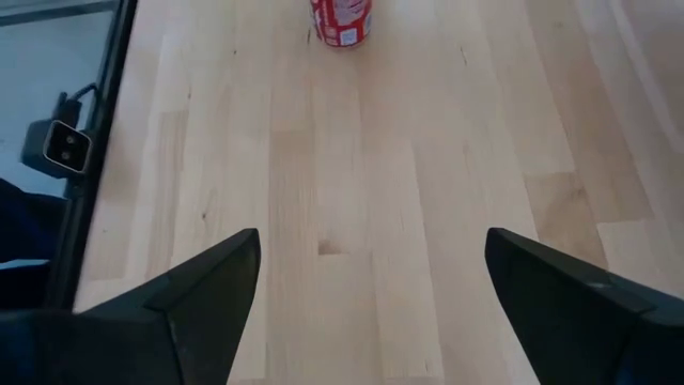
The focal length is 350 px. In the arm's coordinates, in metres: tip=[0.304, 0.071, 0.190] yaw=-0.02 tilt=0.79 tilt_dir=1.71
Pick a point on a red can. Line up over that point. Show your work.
Red can: at (340, 16)
Going straight down, the gripper lands at: (390, 310)
Gap right in the picture ≈ -0.033 m
Gap up in the picture ≈ 0.274 m
Picture right, in the arm's axes = (cos(yaw), sin(yaw)) = (cos(-0.02), sin(-0.02)) = (1.000, -0.020)
Picture up, in the arm's axes = (-sin(yaw), cos(yaw)) = (0.020, 1.000)
Move = gap right × picture right + gap up × picture up = -0.033 × (1.000, -0.020) + 0.274 × (0.020, 1.000) = (-0.028, 0.275) m
New position = tip + move = (0.304, 0.071) + (-0.028, 0.275) = (0.276, 0.346) m
Distance to move = √((-0.028)² + 0.275²) = 0.276 m
Lined up before the move (within 0.02 m)? 0.276 ≥ 0.02, so no
